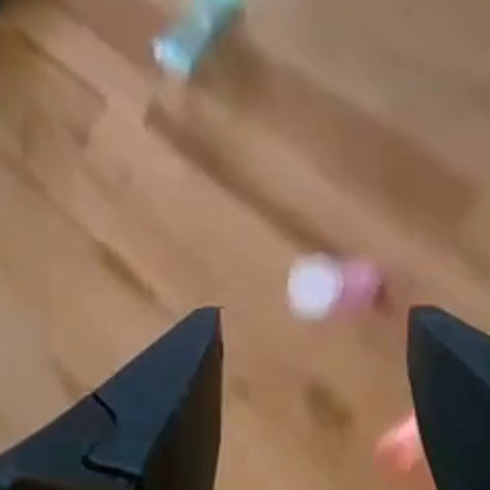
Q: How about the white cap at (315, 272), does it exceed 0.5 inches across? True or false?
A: true
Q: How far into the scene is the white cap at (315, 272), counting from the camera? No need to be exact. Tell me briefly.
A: From the lens, the white cap at (315, 272) is about 32 centimetres away.
